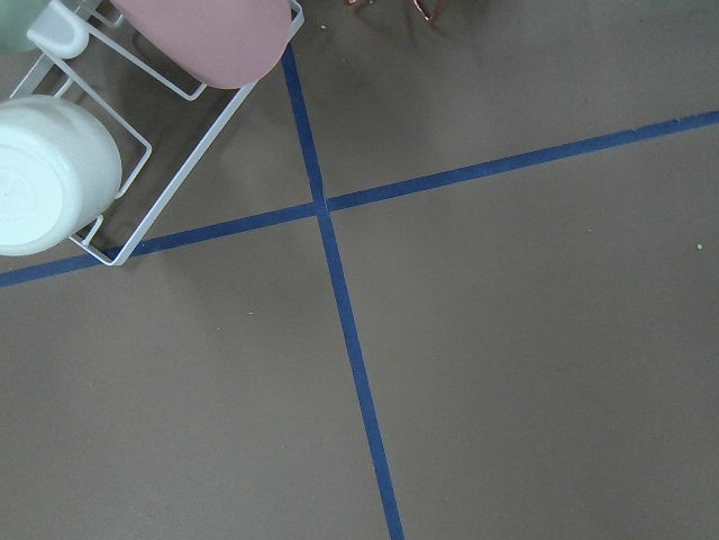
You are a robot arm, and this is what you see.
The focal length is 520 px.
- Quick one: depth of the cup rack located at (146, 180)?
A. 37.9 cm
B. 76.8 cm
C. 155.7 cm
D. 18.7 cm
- A
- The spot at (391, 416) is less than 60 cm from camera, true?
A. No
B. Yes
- B
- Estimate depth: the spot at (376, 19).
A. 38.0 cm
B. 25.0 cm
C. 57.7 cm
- A
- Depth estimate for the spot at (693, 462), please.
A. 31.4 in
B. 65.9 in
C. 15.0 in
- C
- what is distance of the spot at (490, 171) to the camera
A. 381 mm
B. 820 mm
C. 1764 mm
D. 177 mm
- A
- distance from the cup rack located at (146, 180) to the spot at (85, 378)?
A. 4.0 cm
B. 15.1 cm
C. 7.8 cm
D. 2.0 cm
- B
